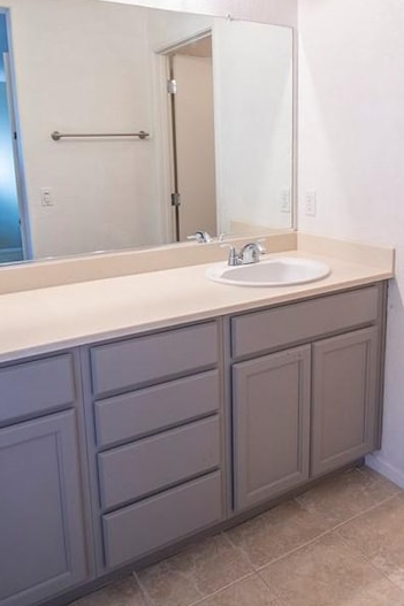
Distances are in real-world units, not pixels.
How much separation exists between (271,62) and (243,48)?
15 centimetres

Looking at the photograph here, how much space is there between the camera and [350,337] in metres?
1.94

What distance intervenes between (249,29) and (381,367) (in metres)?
1.52

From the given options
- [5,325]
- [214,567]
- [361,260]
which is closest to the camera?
[5,325]

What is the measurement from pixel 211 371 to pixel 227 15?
145cm

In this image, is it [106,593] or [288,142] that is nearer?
[106,593]

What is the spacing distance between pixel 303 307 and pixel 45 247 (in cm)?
94

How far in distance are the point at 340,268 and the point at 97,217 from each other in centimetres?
97

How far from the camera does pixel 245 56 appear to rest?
84.4 inches

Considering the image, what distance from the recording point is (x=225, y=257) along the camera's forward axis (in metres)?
2.26

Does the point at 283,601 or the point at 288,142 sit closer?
the point at 283,601

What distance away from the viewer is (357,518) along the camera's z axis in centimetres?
195

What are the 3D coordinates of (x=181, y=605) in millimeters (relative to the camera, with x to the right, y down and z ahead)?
(-59, 883, 1626)

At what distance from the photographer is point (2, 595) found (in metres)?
1.46

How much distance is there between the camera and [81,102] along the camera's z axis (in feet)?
6.04

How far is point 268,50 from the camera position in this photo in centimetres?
218

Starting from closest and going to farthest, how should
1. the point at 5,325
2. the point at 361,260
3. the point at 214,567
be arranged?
1. the point at 5,325
2. the point at 214,567
3. the point at 361,260

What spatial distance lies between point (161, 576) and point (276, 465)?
512mm

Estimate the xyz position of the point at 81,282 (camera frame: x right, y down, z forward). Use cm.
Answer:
(-45, -8, 192)

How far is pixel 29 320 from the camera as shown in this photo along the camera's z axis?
151 centimetres

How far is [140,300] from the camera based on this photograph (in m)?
1.68

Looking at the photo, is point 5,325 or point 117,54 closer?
point 5,325

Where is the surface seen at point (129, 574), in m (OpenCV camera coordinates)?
(-0.23, 0.86, 1.75)
